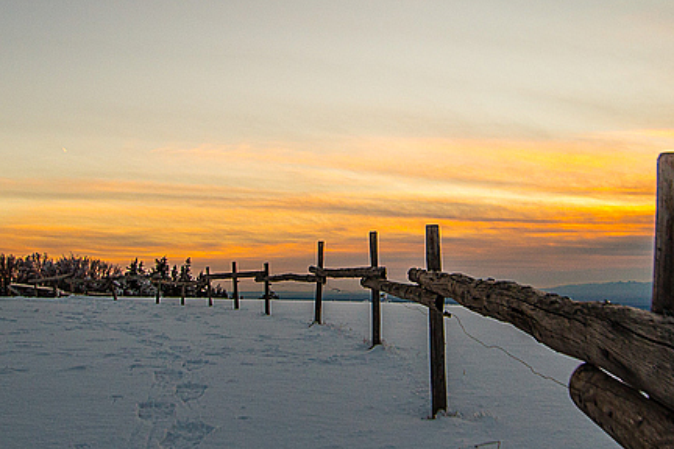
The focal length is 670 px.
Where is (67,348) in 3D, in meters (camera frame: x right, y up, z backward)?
(-4.52, -2.09, -11.67)

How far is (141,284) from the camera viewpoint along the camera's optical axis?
35.0 metres

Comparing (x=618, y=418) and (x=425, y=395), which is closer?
(x=618, y=418)

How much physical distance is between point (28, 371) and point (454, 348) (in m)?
8.31

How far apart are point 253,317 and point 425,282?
11.2 m

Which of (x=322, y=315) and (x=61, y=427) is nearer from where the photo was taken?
(x=61, y=427)

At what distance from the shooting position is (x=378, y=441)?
23.5 feet

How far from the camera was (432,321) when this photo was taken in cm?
822

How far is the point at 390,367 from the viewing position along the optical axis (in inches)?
450

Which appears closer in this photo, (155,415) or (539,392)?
(155,415)

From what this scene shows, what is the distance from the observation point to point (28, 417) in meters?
7.52

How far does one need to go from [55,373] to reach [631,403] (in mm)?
8423

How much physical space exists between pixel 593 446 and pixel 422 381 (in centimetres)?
340

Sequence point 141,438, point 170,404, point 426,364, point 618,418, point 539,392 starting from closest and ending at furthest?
point 618,418, point 141,438, point 170,404, point 539,392, point 426,364

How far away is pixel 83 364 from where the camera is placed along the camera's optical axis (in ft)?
34.0

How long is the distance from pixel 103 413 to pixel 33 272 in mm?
31643

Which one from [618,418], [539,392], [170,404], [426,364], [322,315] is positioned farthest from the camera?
[322,315]

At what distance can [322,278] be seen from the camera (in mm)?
17285

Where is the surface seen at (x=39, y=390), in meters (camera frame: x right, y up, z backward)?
(-3.67, -2.06, -8.63)

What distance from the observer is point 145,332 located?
563 inches

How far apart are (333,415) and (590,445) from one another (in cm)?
288

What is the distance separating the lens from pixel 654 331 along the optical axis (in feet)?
9.07

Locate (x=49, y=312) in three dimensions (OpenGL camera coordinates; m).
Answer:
(-7.39, -2.26, -17.77)
